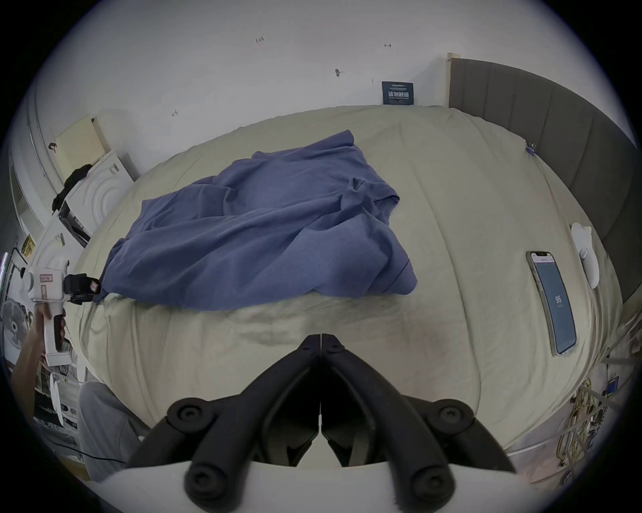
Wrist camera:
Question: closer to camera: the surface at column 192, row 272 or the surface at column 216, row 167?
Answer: The surface at column 192, row 272.

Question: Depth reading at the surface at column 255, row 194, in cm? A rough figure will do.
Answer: 28 cm.

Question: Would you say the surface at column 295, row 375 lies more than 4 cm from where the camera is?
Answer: Yep.

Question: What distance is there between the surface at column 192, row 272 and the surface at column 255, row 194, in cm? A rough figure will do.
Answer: 16 cm.

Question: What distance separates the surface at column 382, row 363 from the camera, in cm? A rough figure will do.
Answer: 14 cm.

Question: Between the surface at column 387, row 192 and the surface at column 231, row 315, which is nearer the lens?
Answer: The surface at column 231, row 315.

